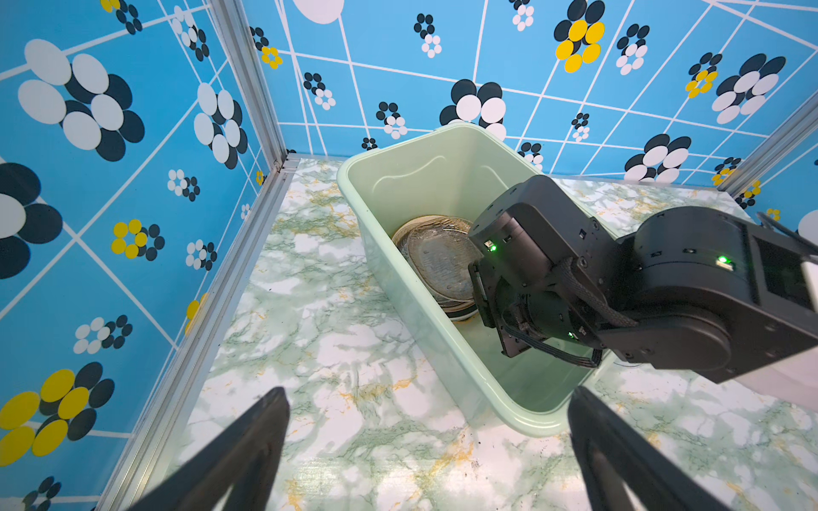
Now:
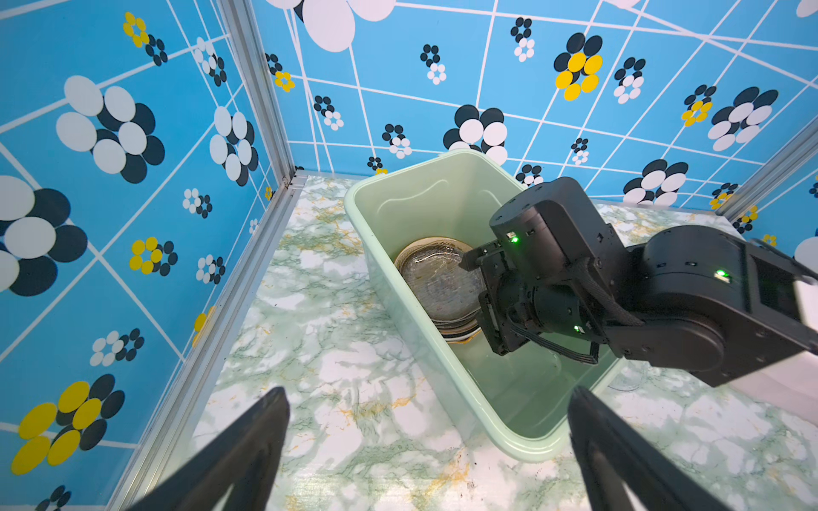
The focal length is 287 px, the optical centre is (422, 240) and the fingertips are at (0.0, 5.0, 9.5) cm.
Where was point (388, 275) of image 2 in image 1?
[386, 250]
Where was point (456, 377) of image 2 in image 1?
[461, 354]
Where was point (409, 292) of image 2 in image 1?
[409, 267]
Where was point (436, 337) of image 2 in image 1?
[439, 314]
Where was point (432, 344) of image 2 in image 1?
[434, 322]
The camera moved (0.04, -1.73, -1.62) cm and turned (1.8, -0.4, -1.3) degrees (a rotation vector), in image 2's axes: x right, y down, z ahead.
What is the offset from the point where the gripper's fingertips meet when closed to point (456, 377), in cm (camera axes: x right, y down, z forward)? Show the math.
In image 1: (461, 354)
Lens distortion: small
Without the rotation = (461, 354) rotated by (-1.8, 0.4, 1.3) degrees = (461, 366)
Parallax in y = 366 - 377 = -11 px
Pixels from centre = 366 - 240 = 126 px
Depth = (focal length * move down - pixels from centre * move ahead) / parallax = (287 * (-1.73) - 126 * (-1.62)) / (-11) = (-496.51 - (-204.12)) / (-11) = -292.39 / (-11) = 26.6 cm
Right of the camera ≈ 3.2 cm
Down from the camera ≈ 12.0 cm
From the fingertips = (right, down, depth) - fingertips = (3.2, 12.0, 26.6) - (0.0, 5.0, 9.5) = (3.2, 7.0, 17.1) cm
If I closed now, would that point be between the fingertips? no
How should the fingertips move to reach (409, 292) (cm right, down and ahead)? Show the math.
In image 1: (409, 267)
Lens distortion: small, but non-square pixels can throw off triangulation
Estimated depth ≈ 30.5 cm
Right of the camera ≈ -1.3 cm
Down from the camera ≈ 5.2 cm
From the fingertips = (right, down, depth) - fingertips = (-1.3, 5.2, 30.5) - (0.0, 5.0, 9.5) = (-1.3, 0.2, 21.0) cm
If I closed now, would that point be between the fingertips? no
